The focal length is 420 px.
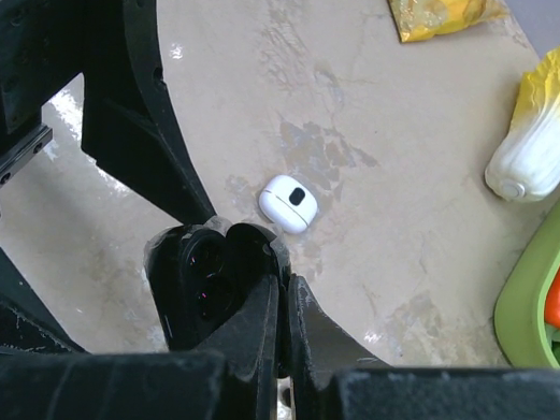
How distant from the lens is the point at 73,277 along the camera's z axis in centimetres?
32.9

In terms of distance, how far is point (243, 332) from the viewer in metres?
0.091

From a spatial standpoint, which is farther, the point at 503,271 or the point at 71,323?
the point at 503,271

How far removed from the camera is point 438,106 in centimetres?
51.9

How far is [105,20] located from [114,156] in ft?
0.216

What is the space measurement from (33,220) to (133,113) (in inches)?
8.35

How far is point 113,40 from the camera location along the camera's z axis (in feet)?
0.482

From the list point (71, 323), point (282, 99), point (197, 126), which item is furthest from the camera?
point (282, 99)

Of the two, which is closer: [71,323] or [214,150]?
[71,323]

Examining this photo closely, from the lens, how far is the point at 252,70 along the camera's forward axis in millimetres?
431

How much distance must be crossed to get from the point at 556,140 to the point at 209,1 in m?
0.406

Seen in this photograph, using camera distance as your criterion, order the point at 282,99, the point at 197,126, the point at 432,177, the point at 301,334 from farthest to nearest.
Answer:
the point at 432,177 > the point at 282,99 > the point at 197,126 > the point at 301,334

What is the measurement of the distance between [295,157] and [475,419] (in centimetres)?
40.4

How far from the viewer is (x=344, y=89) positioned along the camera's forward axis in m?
0.470

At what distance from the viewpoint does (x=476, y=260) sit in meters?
0.488

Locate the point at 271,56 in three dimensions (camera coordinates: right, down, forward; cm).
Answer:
(-0.9, -15.8, 44.4)

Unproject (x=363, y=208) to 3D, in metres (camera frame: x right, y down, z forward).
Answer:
(0.088, -0.001, 0.444)

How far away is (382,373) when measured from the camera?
0.032 metres

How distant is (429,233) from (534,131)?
169mm

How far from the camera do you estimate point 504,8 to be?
1.839ft

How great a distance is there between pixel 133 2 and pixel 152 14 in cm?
1.2

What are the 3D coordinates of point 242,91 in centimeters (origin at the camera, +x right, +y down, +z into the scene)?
(-3.7, -11.6, 42.2)
